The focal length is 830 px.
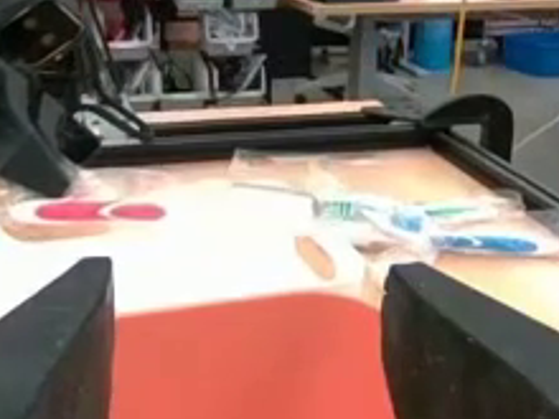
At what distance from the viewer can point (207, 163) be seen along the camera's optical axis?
2.636 feet

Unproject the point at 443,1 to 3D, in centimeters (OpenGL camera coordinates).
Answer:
(44.7, 58.3, -233.6)

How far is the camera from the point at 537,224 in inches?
25.04

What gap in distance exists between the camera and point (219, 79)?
7.793 ft

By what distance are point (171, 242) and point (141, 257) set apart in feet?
0.11

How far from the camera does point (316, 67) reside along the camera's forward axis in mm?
2925

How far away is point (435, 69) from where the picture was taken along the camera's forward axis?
12.370 ft

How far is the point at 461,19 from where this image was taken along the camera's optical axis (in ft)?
7.50

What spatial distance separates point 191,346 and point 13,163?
140 millimetres

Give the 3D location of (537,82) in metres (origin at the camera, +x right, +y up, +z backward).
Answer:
(1.140, 0.580, -3.858)

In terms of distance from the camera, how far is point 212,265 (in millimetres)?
584

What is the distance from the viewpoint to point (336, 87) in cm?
288.3

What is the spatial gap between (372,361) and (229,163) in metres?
0.44

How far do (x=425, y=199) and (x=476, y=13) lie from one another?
1740 mm

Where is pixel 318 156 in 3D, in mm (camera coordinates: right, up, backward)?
(36, 54, -825)

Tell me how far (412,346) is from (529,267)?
50.5 centimetres

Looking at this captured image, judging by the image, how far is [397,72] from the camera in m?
3.67
